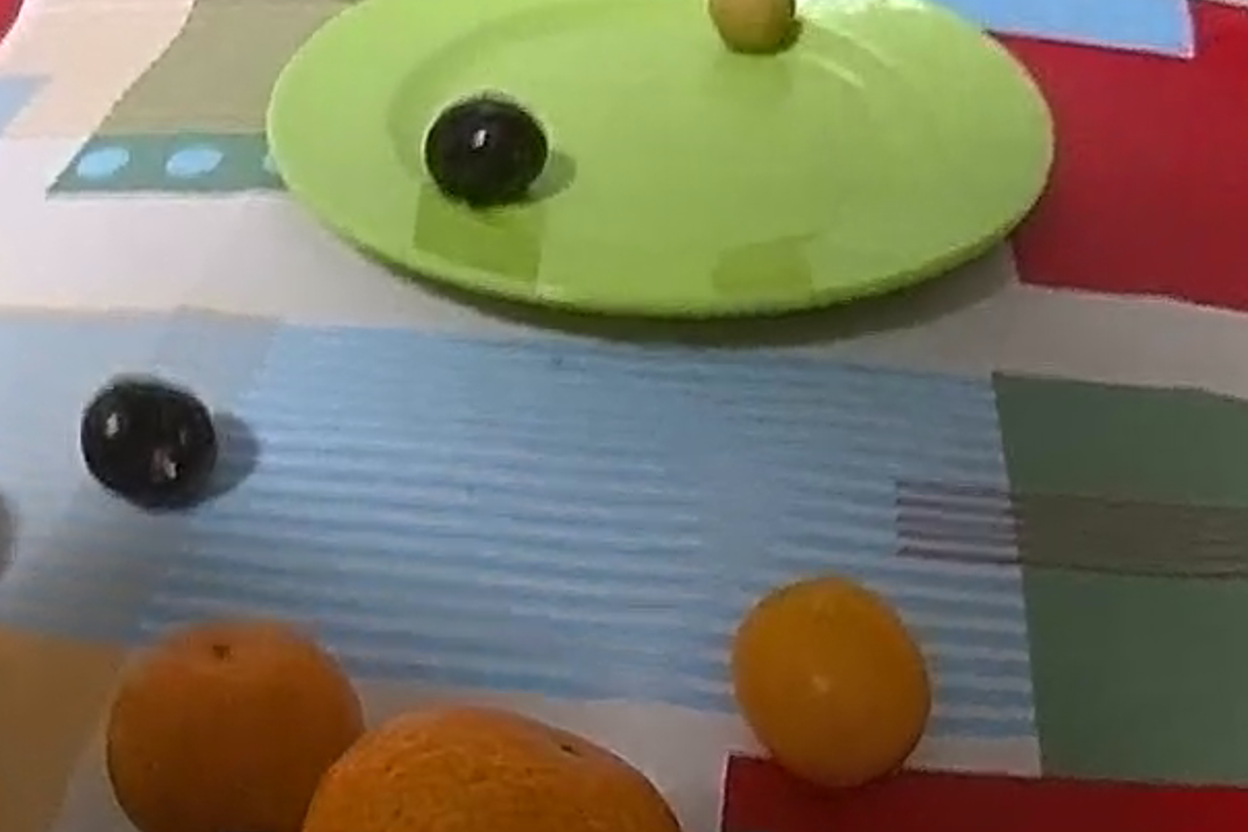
Is a right pan the correct fix for the dark plum being off-centre?
a) yes b) no
b
Which thirds line could the dark plum reach without crossing the centre of the frame: right or left?
a) right b) left
b
